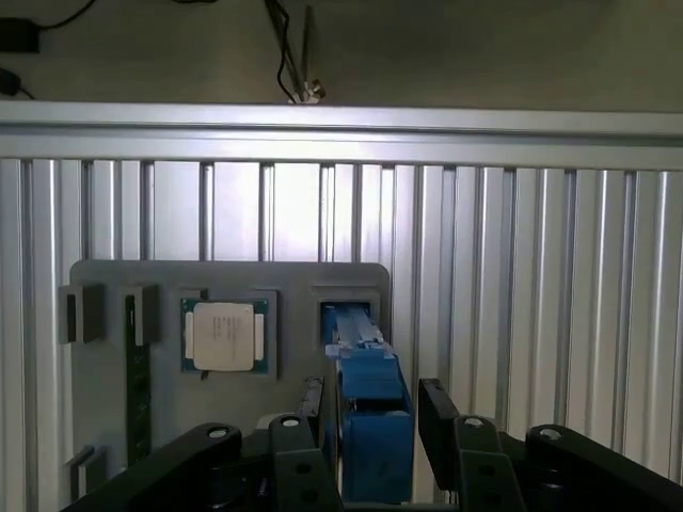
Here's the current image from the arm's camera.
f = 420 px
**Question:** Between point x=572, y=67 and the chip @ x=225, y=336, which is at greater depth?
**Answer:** Point x=572, y=67.

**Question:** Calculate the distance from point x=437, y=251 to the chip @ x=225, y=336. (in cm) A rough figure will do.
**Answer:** Approx. 14 cm.

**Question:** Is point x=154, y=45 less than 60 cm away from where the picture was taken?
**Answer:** No.

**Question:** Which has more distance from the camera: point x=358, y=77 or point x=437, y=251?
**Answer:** Point x=358, y=77.

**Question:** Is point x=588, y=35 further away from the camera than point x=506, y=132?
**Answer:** Yes.

